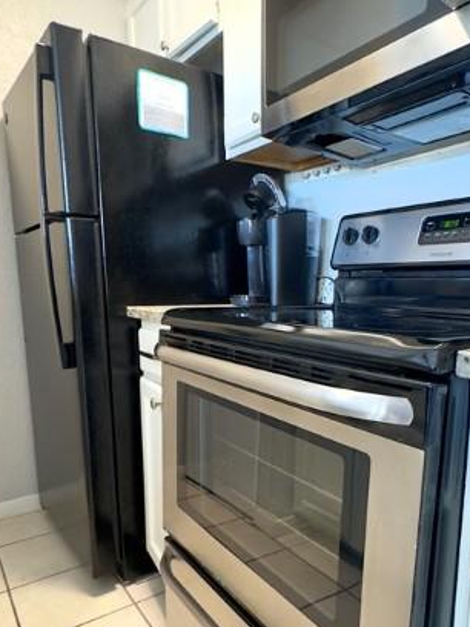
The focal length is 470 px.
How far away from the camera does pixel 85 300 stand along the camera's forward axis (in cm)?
150

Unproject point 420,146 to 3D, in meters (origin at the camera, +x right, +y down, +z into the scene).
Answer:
(0.52, -0.45, 1.31)

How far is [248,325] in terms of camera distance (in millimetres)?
907

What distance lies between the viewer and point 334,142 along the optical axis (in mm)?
1336

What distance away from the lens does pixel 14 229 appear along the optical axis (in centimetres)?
216

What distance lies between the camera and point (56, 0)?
2.25 m

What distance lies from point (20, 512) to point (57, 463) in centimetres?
63

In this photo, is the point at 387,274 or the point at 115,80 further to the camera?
the point at 115,80

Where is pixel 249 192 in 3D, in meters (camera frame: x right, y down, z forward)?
(0.06, -0.42, 1.76)

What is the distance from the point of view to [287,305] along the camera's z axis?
1531 mm

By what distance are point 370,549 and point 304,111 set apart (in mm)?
944

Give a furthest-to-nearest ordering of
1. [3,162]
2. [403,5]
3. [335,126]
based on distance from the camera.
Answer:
[3,162]
[335,126]
[403,5]

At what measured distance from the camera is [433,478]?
560 millimetres

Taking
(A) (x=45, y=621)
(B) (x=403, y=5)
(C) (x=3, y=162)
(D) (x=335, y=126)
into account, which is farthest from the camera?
(C) (x=3, y=162)

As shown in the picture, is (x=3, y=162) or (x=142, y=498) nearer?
(x=142, y=498)

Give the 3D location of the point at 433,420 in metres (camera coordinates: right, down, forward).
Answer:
(0.25, 0.14, 0.56)

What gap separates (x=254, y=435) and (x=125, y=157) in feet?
3.39

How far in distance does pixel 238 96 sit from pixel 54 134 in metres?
0.56

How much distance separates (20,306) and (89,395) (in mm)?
895

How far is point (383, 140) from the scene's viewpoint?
1.29m

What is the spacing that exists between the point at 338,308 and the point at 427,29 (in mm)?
665

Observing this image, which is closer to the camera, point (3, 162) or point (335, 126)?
point (335, 126)

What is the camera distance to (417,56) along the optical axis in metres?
0.87
